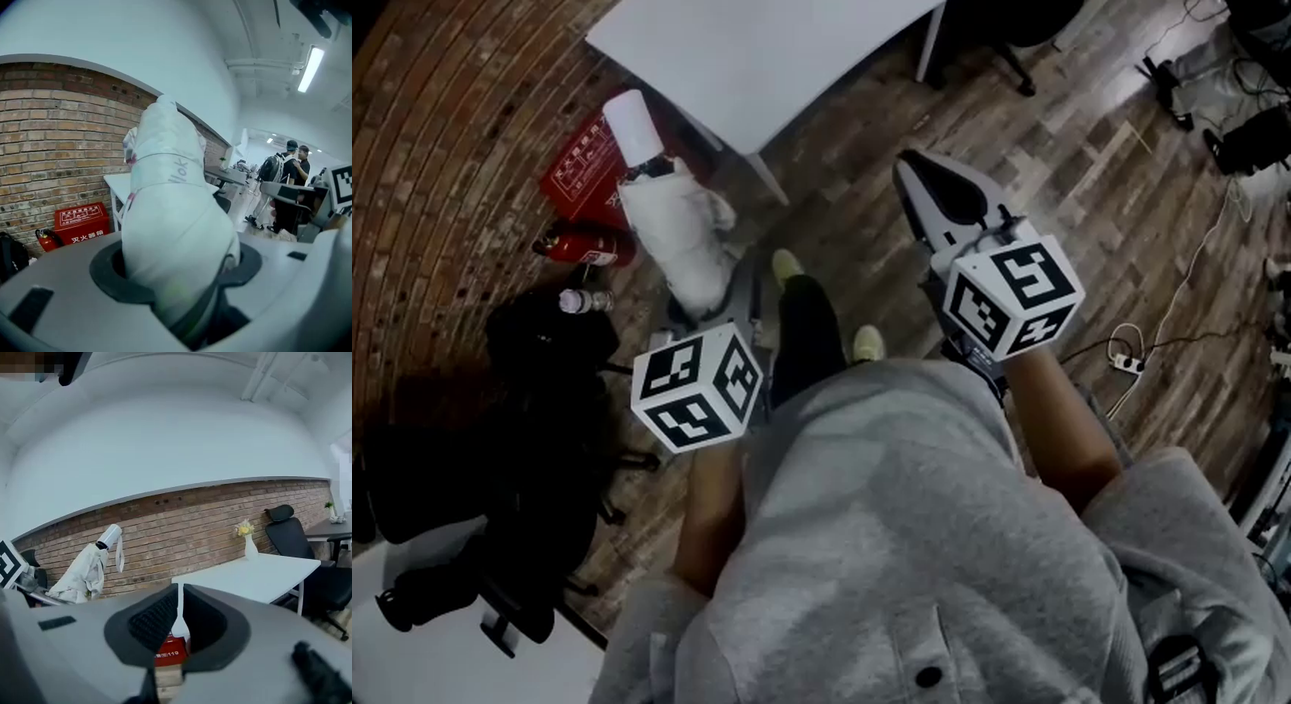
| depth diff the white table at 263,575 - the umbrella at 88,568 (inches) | 13.7 |
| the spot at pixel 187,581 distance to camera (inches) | 30.1 |
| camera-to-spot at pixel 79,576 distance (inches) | 6.6 |
